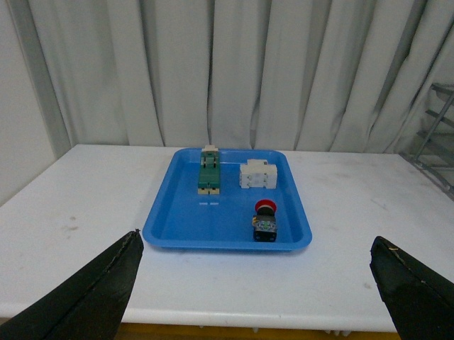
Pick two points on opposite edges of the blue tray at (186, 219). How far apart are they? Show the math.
Physical size ≈ 26.2 cm
Edges: (156, 197), (300, 201)
Size in pixels = √((300 − 156)² + (201 − 197)²) = 144 px
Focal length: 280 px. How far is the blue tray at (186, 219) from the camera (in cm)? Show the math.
Depth = focal length × physical size ÷ size in pixels = 280 × 26.2 ÷ 144 = 50.9 cm
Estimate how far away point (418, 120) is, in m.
0.69
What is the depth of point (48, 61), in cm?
63.8
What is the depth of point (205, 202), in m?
0.56
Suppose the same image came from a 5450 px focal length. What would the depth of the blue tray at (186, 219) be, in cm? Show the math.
Depth = focal length × physical size ÷ size in pixels = 5450 × 26.2 ÷ 144 = 991.6 cm
